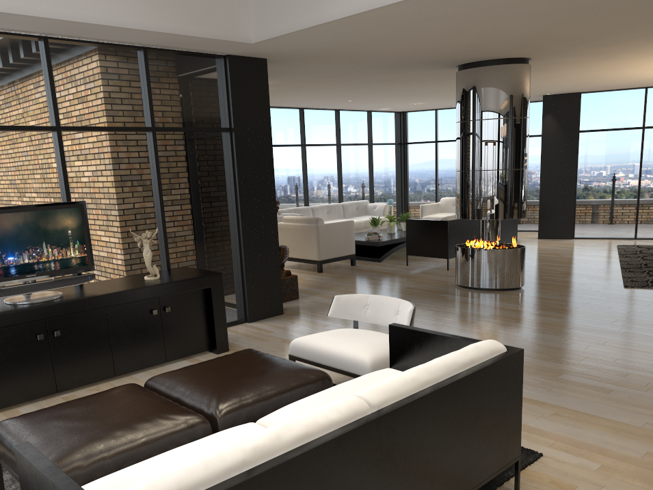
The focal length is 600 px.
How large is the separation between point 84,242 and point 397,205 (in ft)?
33.6

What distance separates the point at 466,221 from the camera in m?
9.35

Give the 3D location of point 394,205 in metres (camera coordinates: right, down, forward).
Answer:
(1.61, -0.92, 14.35)

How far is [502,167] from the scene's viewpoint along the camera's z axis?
7.33m

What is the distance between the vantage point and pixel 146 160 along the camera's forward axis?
5.74 m

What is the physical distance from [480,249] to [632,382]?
11.2 ft

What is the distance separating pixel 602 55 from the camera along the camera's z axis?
23.9ft

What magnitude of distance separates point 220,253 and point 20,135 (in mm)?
2137

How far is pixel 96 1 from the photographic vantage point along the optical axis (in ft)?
15.5

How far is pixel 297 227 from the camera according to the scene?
965 cm

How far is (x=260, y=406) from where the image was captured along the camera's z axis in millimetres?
3176

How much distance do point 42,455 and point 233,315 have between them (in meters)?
4.55

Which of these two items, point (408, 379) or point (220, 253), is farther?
point (220, 253)

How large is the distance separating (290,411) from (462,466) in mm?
820

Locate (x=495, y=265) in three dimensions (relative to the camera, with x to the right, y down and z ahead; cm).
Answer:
(210, 26, 749)

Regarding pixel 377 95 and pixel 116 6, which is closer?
pixel 116 6

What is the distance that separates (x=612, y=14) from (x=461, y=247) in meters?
3.29

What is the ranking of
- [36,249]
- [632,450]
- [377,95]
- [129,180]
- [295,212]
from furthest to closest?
[295,212]
[377,95]
[129,180]
[36,249]
[632,450]

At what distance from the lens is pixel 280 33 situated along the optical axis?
17.7 feet

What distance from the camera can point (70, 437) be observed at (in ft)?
8.88

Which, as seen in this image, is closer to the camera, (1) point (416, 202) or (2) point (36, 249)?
(2) point (36, 249)

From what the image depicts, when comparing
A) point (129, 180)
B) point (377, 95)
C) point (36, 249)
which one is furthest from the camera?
point (377, 95)

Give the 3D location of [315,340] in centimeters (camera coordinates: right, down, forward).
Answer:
(-8, 67, 420)
